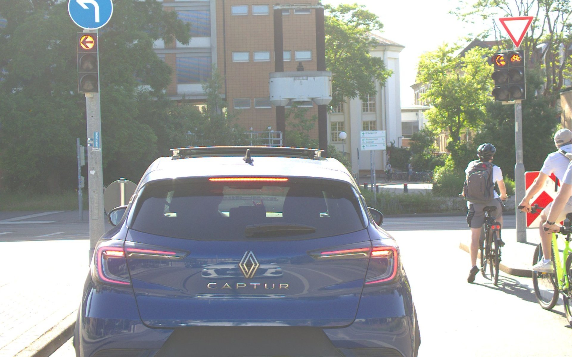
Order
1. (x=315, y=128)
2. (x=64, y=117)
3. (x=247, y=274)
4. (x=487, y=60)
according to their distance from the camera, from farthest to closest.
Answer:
(x=487, y=60) → (x=315, y=128) → (x=64, y=117) → (x=247, y=274)

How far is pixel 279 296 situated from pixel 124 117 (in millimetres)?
48371

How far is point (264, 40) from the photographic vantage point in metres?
79.5

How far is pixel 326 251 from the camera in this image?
490cm

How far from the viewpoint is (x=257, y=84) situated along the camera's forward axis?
7949 centimetres

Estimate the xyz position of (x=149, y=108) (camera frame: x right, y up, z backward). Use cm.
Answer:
(-829, 405, -6277)

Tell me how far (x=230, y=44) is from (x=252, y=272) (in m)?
75.6

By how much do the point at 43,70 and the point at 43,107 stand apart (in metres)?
1.83

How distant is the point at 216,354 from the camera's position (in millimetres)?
4752

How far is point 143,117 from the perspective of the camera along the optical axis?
179 ft

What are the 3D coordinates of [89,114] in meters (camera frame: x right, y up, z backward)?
(-9.83, 3.05, -51.57)

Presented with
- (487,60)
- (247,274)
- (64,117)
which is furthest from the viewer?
(487,60)

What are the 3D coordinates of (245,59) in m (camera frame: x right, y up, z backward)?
(-3.06, 8.98, -79.61)

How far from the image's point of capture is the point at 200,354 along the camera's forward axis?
4870 mm

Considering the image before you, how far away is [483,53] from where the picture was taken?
78.1 metres

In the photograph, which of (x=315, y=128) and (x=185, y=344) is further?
(x=315, y=128)

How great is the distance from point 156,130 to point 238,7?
27.4m

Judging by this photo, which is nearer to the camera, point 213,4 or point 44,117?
point 44,117

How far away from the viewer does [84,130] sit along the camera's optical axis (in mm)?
52585

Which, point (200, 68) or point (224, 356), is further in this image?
point (200, 68)

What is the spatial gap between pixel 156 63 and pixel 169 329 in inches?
2169

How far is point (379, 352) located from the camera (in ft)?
16.0

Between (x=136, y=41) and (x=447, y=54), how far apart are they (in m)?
25.2
